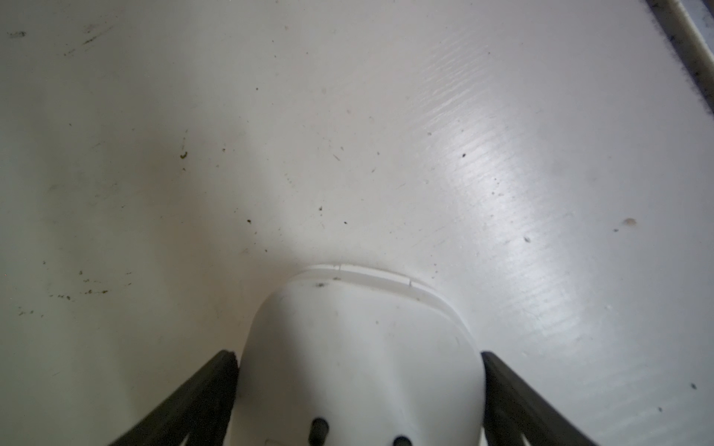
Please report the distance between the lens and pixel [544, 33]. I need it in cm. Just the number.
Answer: 11.7
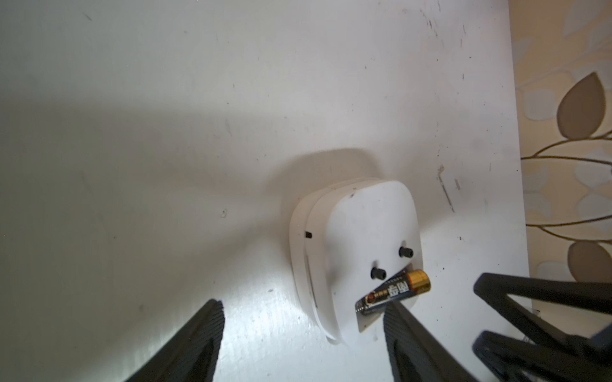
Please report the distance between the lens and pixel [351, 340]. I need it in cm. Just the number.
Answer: 11.7
